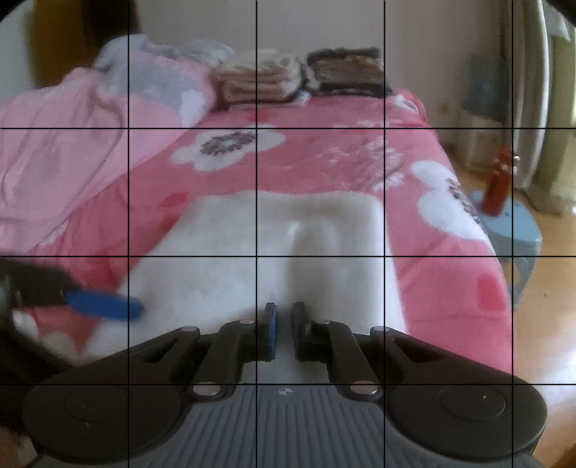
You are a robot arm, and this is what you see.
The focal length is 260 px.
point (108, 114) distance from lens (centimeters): 49.6
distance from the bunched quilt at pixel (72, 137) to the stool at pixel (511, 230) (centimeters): 117.5
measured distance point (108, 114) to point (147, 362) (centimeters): 69.0
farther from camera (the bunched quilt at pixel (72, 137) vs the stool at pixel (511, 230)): stool
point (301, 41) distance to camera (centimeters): 133.3
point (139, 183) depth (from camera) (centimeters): 47.0
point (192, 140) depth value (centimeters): 60.7
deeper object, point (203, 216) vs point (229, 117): point (229, 117)
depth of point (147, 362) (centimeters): 7.0
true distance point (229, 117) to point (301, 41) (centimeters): 113.2
